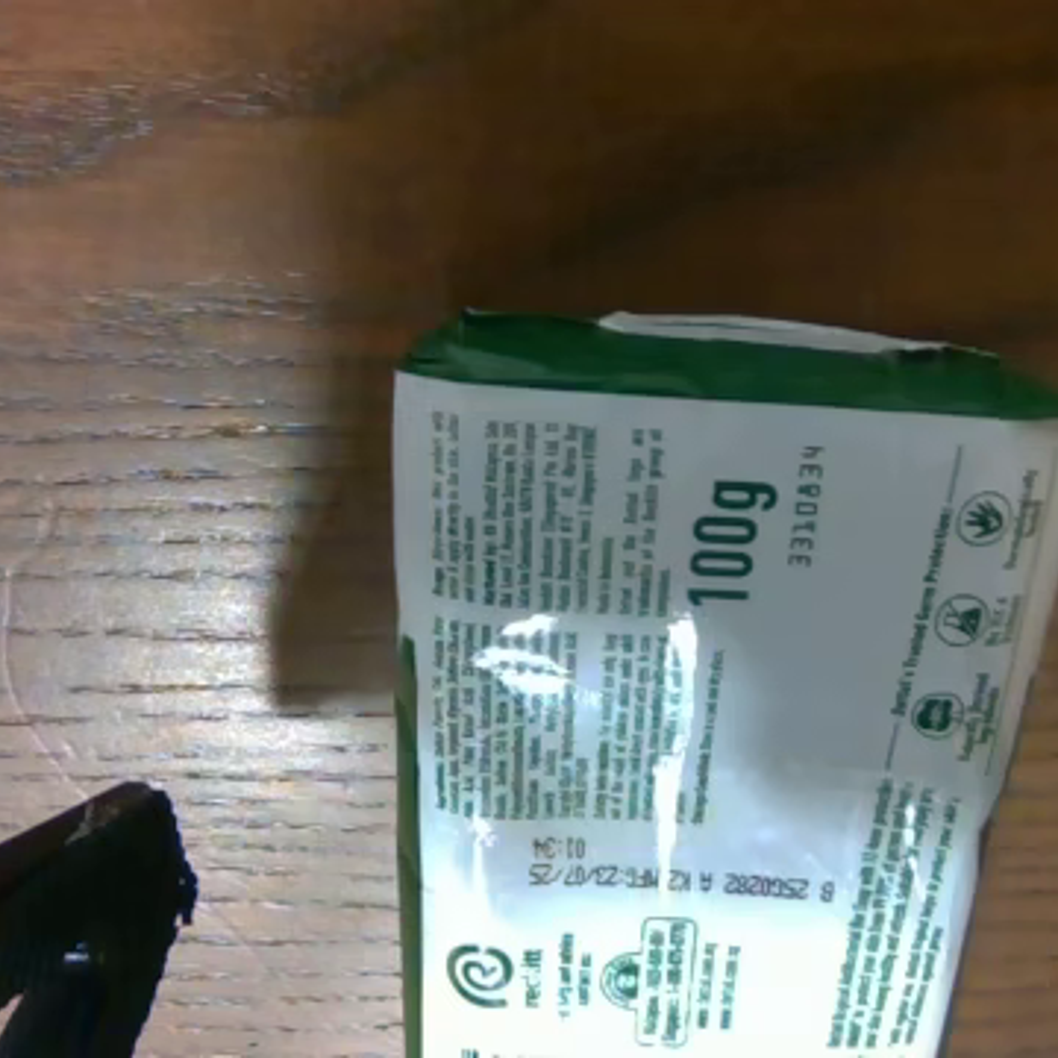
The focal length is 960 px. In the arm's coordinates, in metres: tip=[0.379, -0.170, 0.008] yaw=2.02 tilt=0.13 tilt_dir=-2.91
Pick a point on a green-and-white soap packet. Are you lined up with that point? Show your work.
Green-and-white soap packet: pixel (709, 733)
Going straight down, the gripper lands at: (612, 875)
Gap right in the image ~ 0.008 m
Gap up in the image ~ 0.021 m
Image right, in the arm's axes = (cos(yaw), sin(yaw)) = (cos(2.02), sin(2.02)) = (-0.434, 0.901)
Image up, in the arm's axes = (-sin(yaw), cos(yaw)) = (-0.901, -0.434)
Move = gap right * image right + gap up * image up = 0.008 * (-0.434, 0.901) + 0.021 * (-0.901, -0.434) = (-0.022, -0.002) m
New position = tip + move = (0.379, -0.170) + (-0.022, -0.002) = (0.357, -0.172) m
Distance to move = sqrt((-0.022)**2 + (-0.002)**2) = 0.022 m
Lined up (within 0.02 m)? 0.022 >= 0.02, so no
